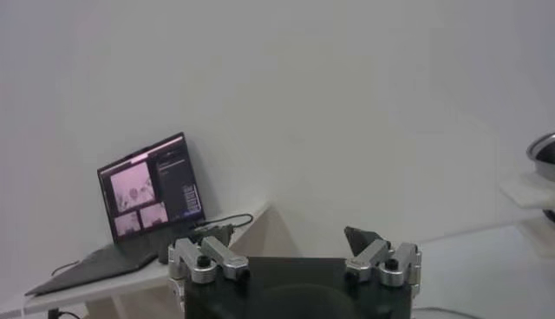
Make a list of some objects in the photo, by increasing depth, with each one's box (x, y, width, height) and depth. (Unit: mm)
1. metal bowl: [526, 133, 29, 48], 360 mm
2. black laptop: [25, 133, 180, 163], 895 mm

